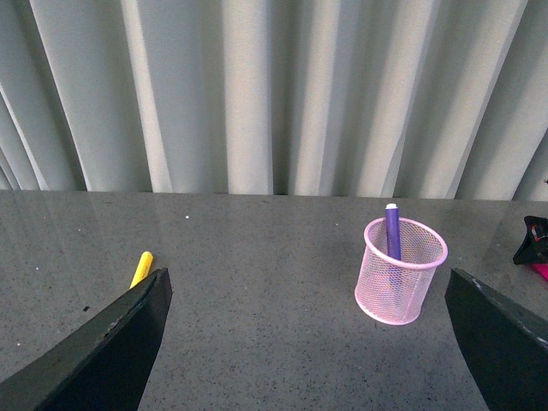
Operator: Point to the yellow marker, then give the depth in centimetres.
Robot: <141, 268>, 45.4 cm
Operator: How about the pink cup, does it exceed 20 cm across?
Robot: no
